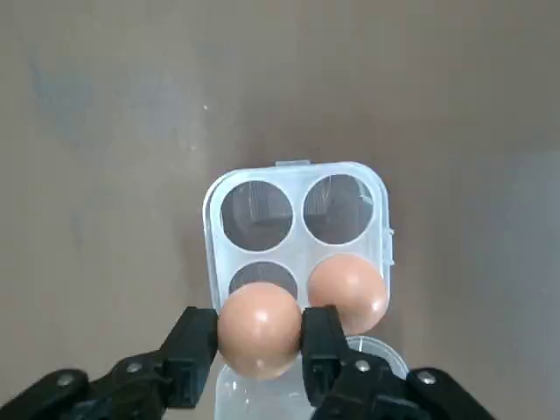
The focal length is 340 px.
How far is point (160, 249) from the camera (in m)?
0.214
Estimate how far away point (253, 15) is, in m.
0.199
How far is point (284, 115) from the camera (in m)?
0.208
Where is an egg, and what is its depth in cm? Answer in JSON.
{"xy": [259, 323], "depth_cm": 12.2}
